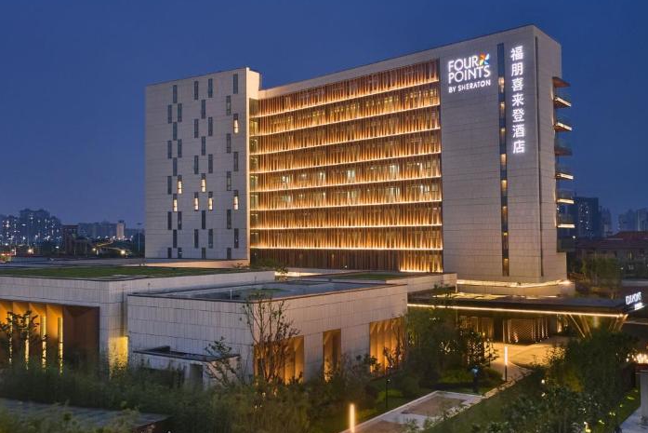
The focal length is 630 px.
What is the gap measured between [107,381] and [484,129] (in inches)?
1724

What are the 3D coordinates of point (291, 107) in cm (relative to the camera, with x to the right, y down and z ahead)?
(-397, -1313, 7551)

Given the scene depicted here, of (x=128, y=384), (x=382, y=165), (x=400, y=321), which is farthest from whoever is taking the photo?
(x=382, y=165)

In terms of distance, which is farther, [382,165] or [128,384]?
[382,165]

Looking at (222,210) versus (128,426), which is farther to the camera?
(222,210)

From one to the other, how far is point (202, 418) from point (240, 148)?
190 feet

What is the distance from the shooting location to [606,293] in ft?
208

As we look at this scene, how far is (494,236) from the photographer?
59500mm

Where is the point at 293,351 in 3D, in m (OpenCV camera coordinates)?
(-1.57, 6.74, 31.59)

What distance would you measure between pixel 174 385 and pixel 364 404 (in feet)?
31.5

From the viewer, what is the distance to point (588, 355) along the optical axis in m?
25.9

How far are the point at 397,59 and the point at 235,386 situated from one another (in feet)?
163

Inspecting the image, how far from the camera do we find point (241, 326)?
98.0 feet

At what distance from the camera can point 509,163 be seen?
5852cm

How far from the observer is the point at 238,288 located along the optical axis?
41073mm

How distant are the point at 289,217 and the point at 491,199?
25.5 meters

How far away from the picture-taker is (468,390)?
3530 cm

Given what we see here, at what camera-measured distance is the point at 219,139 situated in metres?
78.4

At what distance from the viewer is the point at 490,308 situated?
4622 cm

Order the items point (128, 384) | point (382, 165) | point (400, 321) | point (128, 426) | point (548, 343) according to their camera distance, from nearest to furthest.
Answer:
point (128, 426) → point (128, 384) → point (400, 321) → point (548, 343) → point (382, 165)

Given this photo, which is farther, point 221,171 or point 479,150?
point 221,171

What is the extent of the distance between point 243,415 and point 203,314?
1332cm

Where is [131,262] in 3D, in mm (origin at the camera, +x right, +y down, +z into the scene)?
(-22507, 5334, 71908)
